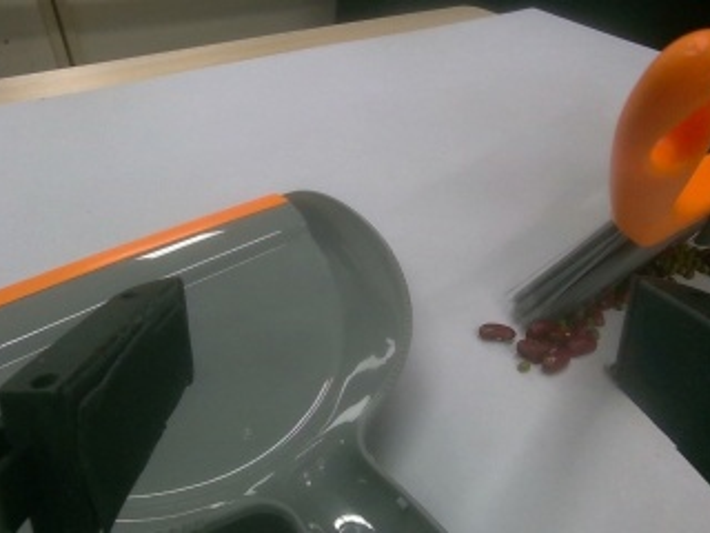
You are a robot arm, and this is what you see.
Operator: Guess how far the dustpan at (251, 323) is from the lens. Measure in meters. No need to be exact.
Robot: 0.20 meters, roughly.
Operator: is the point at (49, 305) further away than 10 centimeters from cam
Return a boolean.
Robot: True
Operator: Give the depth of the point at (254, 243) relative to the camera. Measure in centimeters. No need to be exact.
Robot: 23 centimeters, roughly.
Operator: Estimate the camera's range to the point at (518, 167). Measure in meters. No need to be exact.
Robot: Looks like 0.32 meters.
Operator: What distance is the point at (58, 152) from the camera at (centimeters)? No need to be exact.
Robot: 28 centimeters.
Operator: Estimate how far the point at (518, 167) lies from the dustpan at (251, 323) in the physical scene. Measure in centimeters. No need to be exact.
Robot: I'd say 21 centimeters.
